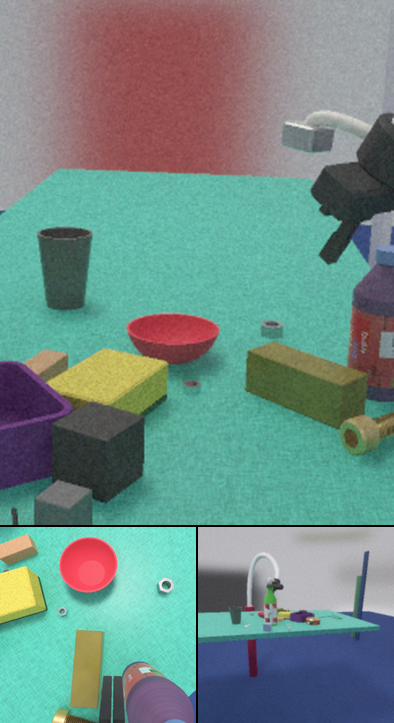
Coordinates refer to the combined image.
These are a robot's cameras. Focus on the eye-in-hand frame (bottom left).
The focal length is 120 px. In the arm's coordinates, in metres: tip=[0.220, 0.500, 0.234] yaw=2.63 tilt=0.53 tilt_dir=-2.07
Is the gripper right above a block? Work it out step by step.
Block: at (87, 669)
Where the gripper would land: (113, 656)
Gap right in the image ≈ -0.039 m
Gap up in the image ≈ -0.014 m
Image right, in the arm's axes = (cos(yaw), sin(yaw)) = (cos(2.63), sin(2.63)) = (-0.872, 0.490)
Image up, in the arm's axes = (-sin(yaw), cos(yaw)) = (-0.490, -0.872)
Move = gap right × image right + gap up × image up = -0.039 × (-0.872, 0.490) + (-0.014) × (-0.490, -0.872) = (0.041, -0.007) m
New position = tip + move = (0.220, 0.500) + (0.041, -0.007) = (0.261, 0.493) m
Length of the move = √(0.041² + (-0.007)²) = 0.042 m
Lined up (within 0.02 m)? 0.042 ≥ 0.02, so no
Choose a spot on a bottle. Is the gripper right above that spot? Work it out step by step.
Bottle: at (153, 696)
Where the gripper would land: (113, 656)
Gap right in the image ≈ 0.039 m
Gap up in the image ≈ -0.020 m
Image right, in the arm's axes = (cos(yaw), sin(yaw)) = (cos(2.63), sin(2.63)) = (-0.872, 0.490)
Image up, in the arm's axes = (-sin(yaw), cos(yaw)) = (-0.490, -0.872)
Move = gap right × image right + gap up × image up = 0.039 × (-0.872, 0.490) + (-0.020) × (-0.490, -0.872) = (-0.024, 0.037) m
New position = tip + move = (0.220, 0.500) + (-0.024, 0.037) = (0.196, 0.537) m
Length of the move = √((-0.024)² + 0.037²) = 0.044 m
Lined up (within 0.02 m)? 0.044 ≥ 0.02, so no
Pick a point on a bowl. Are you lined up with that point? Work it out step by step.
Bowl: at (88, 565)
Where the gripper would land: (113, 656)
Gap right in the image ≈ -0.053 m
Gap up in the image ≈ 0.174 m
Image right, in the arm's axes = (cos(yaw), sin(yaw)) = (cos(2.63), sin(2.63)) = (-0.872, 0.490)
Image up, in the arm's axes = (-sin(yaw), cos(yaw)) = (-0.490, -0.872)
Move = gap right × image right + gap up × image up = -0.053 × (-0.872, 0.490) + 0.174 × (-0.490, -0.872) = (-0.039, -0.178) m
New position = tip + move = (0.220, 0.500) + (-0.039, -0.178) = (0.181, 0.322) m
Length of the move = √((-0.039)² + (-0.178)²) = 0.182 m
Lined up (within 0.02 m)? 0.182 ≥ 0.02, so no
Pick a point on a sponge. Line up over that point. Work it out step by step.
Sponge: at (11, 597)
Where the gripper would land: (113, 656)
Gap right in the image ≈ -0.168 m
Gap up in the image ≈ 0.096 m
Image right, in the arm's axes = (cos(yaw), sin(yaw)) = (cos(2.63), sin(2.63)) = (-0.872, 0.490)
Image up, in the arm's axes = (-sin(yaw), cos(yaw)) = (-0.490, -0.872)
Move = gap right × image right + gap up × image up = -0.168 × (-0.872, 0.490) + 0.096 × (-0.490, -0.872) = (0.099, -0.166) m
New position = tip + move = (0.220, 0.500) + (0.099, -0.166) = (0.319, 0.334) m
Length of the move = √(0.099² + (-0.166)²) = 0.193 m
Lined up before the move (within 0.02 m)? 0.193 ≥ 0.02, so no
